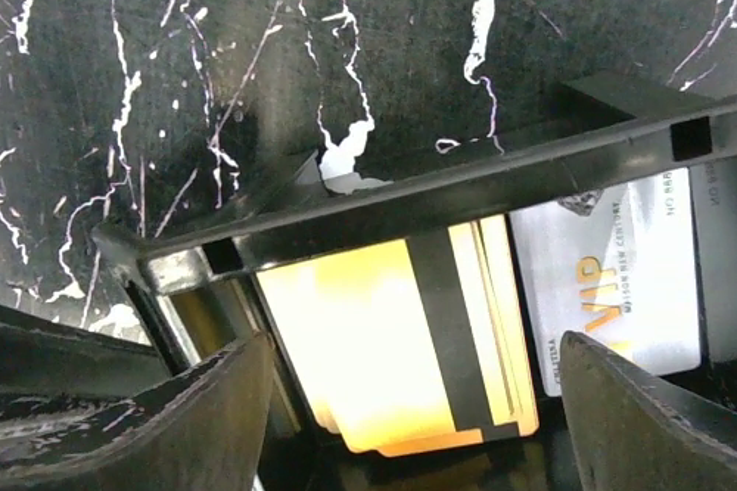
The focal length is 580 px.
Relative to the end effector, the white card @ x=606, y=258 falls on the right.
